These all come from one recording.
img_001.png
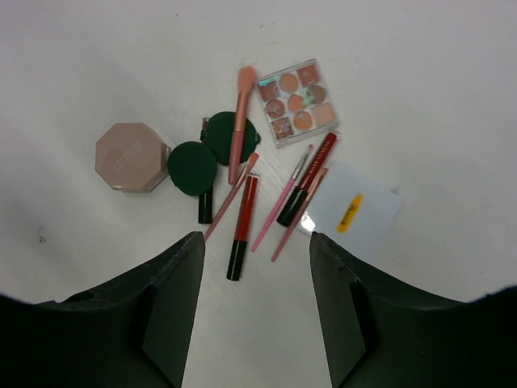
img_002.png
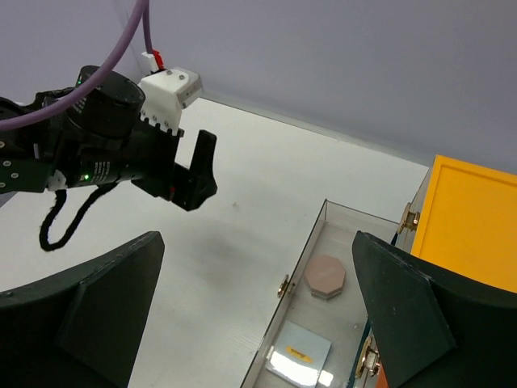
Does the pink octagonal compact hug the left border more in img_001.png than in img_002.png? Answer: yes
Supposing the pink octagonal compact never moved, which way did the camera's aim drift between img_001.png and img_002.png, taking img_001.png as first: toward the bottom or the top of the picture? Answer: the top
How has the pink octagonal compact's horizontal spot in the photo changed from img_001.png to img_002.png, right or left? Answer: right
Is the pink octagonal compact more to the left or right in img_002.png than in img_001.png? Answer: right
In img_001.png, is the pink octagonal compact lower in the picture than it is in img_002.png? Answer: no
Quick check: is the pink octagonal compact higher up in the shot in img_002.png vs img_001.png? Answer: no
